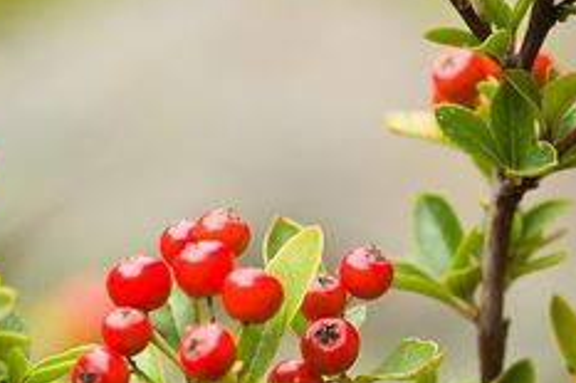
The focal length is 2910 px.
[request] How far away from the viewer does the berry cluster at (x=196, y=327) sit? Answer in cm. Number only.
[reply] 31.6
